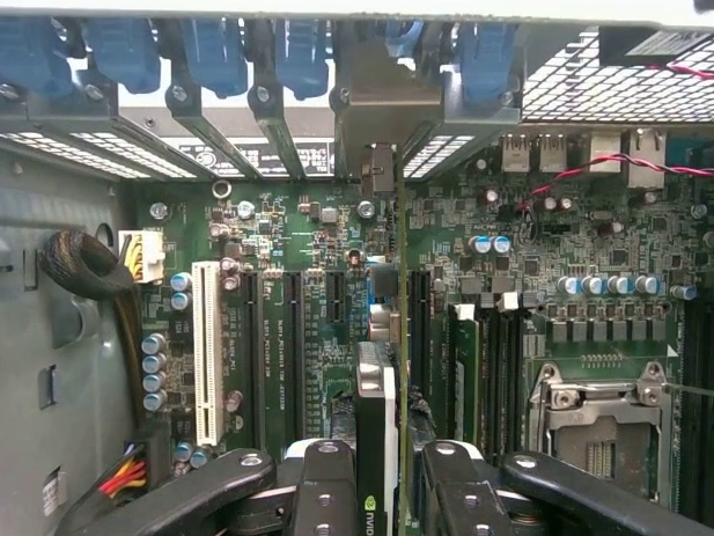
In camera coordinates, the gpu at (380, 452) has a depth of 11.4 centimeters.
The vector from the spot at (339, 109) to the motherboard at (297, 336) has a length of 13.2 centimeters.
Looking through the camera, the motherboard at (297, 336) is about 22.2 centimeters away.
